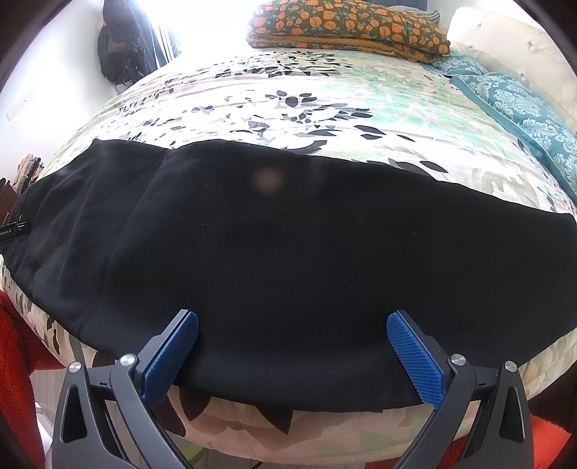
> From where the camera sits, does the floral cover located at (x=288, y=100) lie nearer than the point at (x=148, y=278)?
No
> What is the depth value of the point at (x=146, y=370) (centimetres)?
5.7
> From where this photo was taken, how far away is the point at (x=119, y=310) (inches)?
4.2
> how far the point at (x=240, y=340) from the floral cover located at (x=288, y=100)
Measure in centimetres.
32.8
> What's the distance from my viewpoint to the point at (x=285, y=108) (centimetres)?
26.8
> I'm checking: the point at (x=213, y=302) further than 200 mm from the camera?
No
